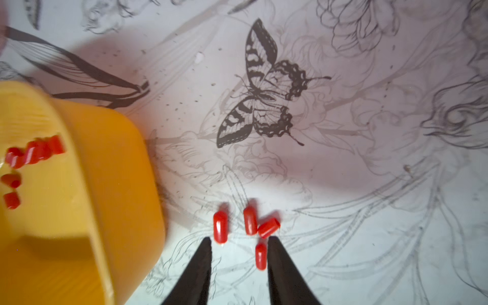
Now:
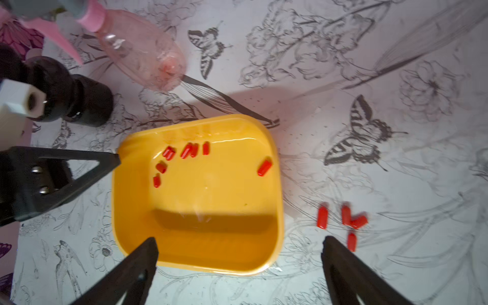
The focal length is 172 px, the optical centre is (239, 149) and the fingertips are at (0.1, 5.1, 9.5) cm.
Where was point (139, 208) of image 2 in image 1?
out of view
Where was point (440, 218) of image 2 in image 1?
[377, 208]
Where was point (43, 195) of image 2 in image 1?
out of view
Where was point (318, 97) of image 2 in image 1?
[196, 34]
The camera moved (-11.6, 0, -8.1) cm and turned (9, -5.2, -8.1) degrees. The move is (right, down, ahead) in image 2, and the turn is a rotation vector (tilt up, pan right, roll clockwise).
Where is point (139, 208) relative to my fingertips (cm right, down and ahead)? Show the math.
Match in image 1: out of view, so can't triangulate
Estimated depth ≈ 28.9 cm
Right of the camera ≈ -16.9 cm
Down from the camera ≈ 9.3 cm
Offset = (right, down, depth) - fingertips = (-16.9, 9.3, 28.9) - (0.1, 5.1, 9.5) = (-17.0, 4.2, 19.4) cm
Is that point where the fingertips would close? no
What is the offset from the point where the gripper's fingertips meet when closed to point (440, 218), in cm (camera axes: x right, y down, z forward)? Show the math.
Match in image 1: (377, 208)
Lens distortion: small
Without the rotation = (377, 208) rotated by (-9, 5.2, 8.1) degrees = (405, 271)
Disparity in y = 271 - 218 = 53 px
Pixels from centre = 271 - 149 = 122 px
Depth = (focal length * move down - pixels from centre * move ahead) / disparity = (172 * 0 - 122 * (-8.1)) / 53 = (0 - (-988.2)) / 53 = 988.2 / 53 = 18.6 cm
Right of the camera ≈ 21.8 cm
Down from the camera ≈ 7.0 cm
Offset = (right, down, depth) - fingertips = (21.8, 7.0, 18.6) - (0.1, 5.1, 9.5) = (21.7, 1.9, 9.1) cm
Is that point where the fingertips would close? no
